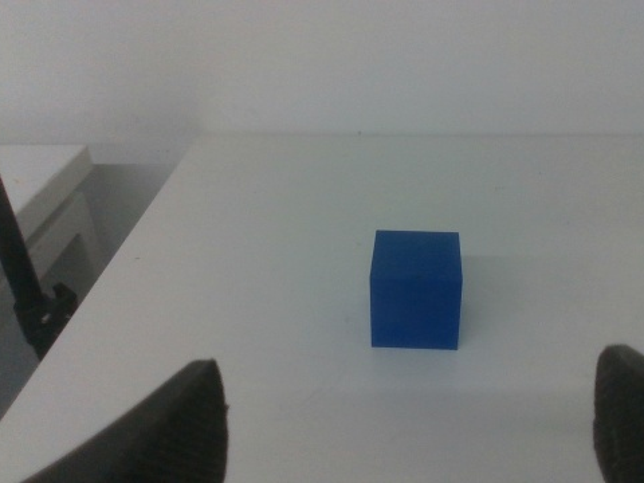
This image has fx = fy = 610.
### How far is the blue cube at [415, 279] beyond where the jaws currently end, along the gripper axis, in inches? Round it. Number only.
8

